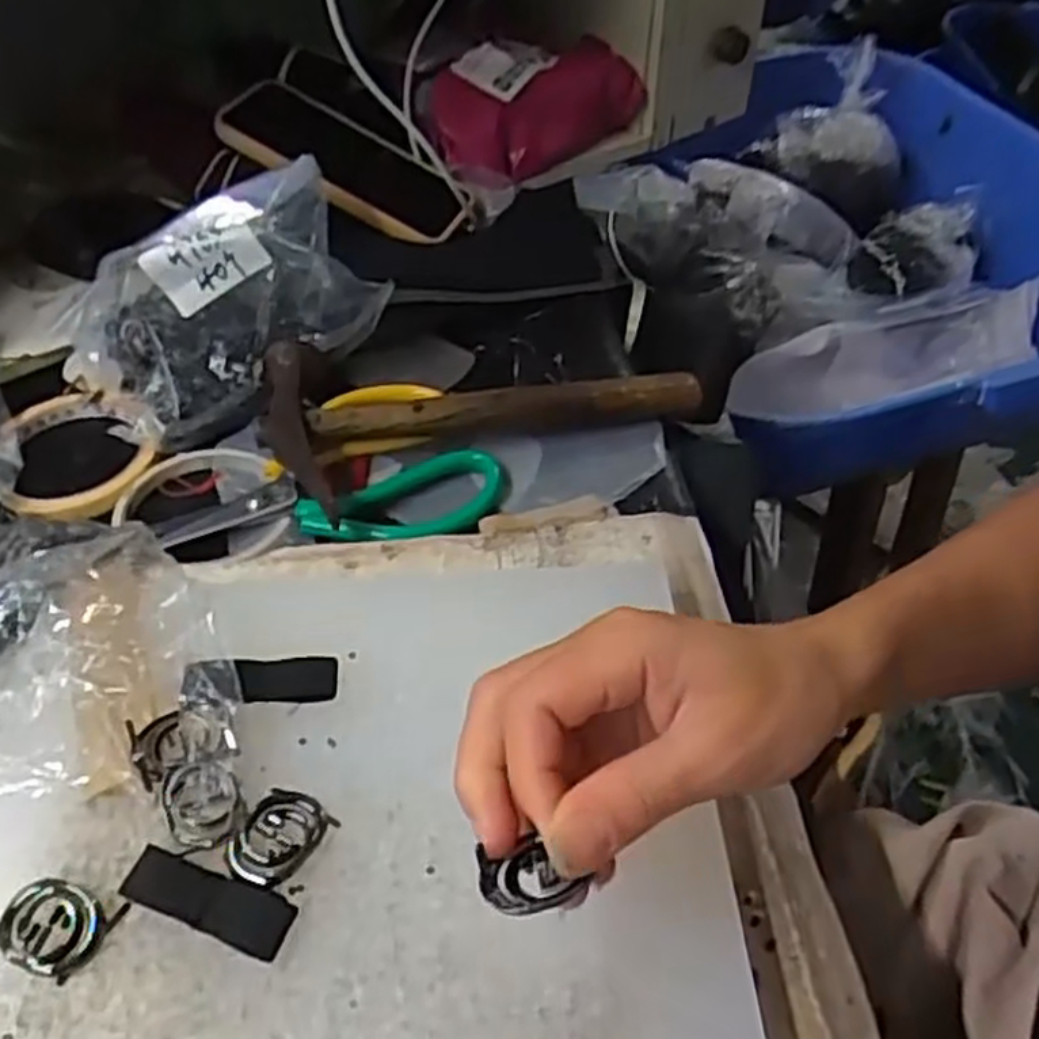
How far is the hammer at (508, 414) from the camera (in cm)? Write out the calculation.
Edges: (263, 375), (701, 409)
Real size parallel to the image plane: about 23.2 cm
Apparent size = sqrt((701 - 263)^2 + (409 - 375)^2) = 439 px
Focal length: about 980 px
Distance = focal length * real size / apparent size = 980 * 23.2 / 439 = 51.8 cm
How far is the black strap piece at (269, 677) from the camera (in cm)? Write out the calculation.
Edges: (183, 679), (338, 679)
Real size parallel to the image plane: about 5.8 cm
Apparent size = 338 - 183 = 155 px
Distance = focal length * real size / apparent size = 980 * 5.8 / 155 = 36.7 cm
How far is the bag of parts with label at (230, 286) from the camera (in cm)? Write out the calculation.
Edges: (74, 371), (328, 216)
Real size parallel to the image plane: about 16.5 cm
Apparent size = sqrt((328 - 74)^2 + (371 - 216)^2) = 298 px
Distance = focal length * real size / apparent size = 980 * 16.5 / 298 = 54.3 cm
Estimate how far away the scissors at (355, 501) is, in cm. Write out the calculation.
Edges: (164, 548), (508, 481)
Real size parallel to the image plane: about 17.3 cm
Apparent size = sqrt((508 - 164)^2 + (548 - 481)^2) = 350 px
Distance = focal length * real size / apparent size = 980 * 17.3 / 350 = 48.4 cm
